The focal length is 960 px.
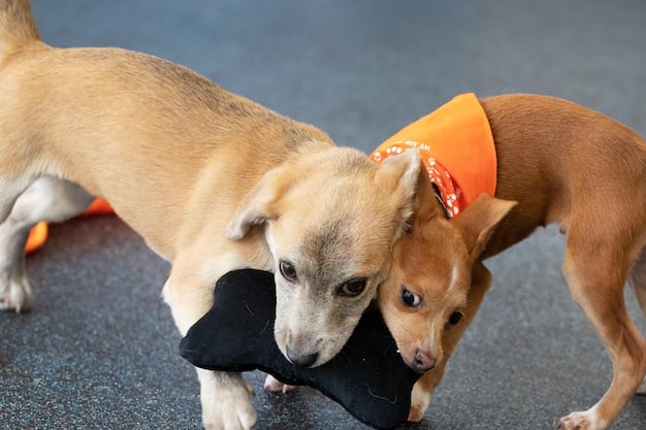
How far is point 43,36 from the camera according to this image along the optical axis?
18.1 ft

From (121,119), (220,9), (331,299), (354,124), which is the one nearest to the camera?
(331,299)

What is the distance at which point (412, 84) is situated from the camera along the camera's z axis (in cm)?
550

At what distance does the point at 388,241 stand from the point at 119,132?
81cm

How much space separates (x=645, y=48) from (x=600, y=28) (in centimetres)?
47

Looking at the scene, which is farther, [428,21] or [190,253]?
[428,21]

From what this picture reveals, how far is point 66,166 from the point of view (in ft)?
8.52

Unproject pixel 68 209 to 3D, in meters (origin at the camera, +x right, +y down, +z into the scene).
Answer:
(-0.79, -0.02, 2.99)

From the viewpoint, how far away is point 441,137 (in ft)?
8.51

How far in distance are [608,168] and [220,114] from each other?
103 cm

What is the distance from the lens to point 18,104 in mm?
2540

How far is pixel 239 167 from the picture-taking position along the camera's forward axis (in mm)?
2403

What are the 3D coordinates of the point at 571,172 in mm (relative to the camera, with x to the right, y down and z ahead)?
(670, -114, 2598)

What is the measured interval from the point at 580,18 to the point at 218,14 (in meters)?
2.71

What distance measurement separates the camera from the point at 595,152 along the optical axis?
257 cm

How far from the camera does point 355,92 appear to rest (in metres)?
5.27

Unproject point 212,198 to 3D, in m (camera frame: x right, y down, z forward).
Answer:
(-0.28, -0.04, 2.41)

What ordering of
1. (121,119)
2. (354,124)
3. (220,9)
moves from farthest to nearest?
1. (220,9)
2. (354,124)
3. (121,119)

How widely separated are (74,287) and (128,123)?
906 millimetres

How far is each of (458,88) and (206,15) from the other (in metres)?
1.78

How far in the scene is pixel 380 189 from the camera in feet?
7.13

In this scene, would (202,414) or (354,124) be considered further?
(354,124)

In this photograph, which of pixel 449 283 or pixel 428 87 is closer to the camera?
pixel 449 283
